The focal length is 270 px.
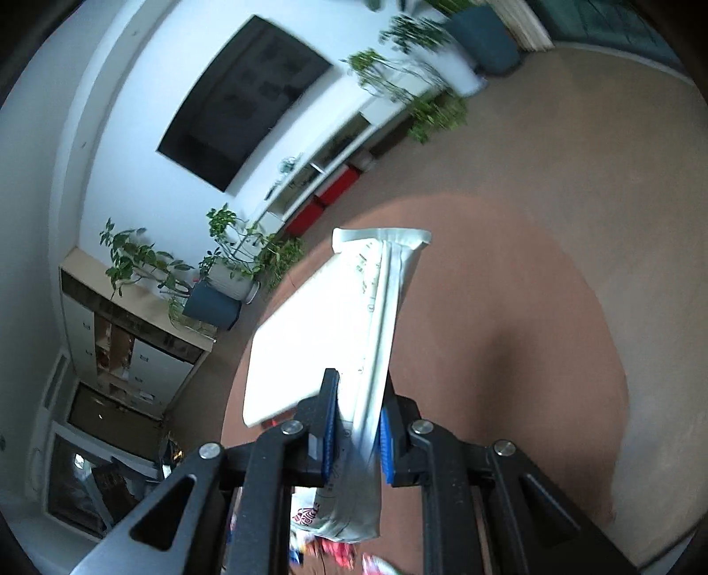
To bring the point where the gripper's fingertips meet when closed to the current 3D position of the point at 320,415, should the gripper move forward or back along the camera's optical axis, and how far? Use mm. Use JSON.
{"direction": "back", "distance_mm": 40}

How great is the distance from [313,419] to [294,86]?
2.025 metres

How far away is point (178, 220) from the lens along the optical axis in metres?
1.878

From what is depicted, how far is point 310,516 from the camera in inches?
3.02

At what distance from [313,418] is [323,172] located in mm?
1854

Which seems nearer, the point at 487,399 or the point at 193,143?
the point at 487,399

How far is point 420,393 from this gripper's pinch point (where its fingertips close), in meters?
0.145

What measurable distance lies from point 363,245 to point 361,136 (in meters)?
1.740

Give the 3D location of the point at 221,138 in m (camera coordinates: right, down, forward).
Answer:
(-0.965, -1.216, 1.523)

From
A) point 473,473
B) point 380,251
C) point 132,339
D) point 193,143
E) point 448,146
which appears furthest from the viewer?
point 132,339

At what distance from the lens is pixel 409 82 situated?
3.935ft

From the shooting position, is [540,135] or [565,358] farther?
[540,135]

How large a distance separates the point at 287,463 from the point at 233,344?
7.580 ft

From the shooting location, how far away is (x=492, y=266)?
0.814ft

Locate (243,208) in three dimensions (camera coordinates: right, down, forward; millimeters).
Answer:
(-885, -778, 1955)

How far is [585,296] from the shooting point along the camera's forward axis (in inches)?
6.35

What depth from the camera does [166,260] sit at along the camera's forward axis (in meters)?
2.005

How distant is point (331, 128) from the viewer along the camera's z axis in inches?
60.47

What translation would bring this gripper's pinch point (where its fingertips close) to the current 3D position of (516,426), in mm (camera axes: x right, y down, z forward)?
(124, 57, 38)

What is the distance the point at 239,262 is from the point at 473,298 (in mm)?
2078

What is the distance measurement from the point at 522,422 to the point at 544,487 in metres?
0.144

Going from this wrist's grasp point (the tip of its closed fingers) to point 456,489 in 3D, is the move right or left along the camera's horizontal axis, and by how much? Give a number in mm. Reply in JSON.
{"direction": "right", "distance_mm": 25}

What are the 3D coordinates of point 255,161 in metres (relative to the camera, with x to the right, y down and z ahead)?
(-0.730, -1.077, 1.726)

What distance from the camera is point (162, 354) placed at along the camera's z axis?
8.350 feet

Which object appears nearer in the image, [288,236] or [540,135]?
[540,135]

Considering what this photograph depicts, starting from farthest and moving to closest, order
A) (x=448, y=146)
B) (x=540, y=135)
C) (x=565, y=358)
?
(x=448, y=146) → (x=540, y=135) → (x=565, y=358)

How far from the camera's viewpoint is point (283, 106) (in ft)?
4.792
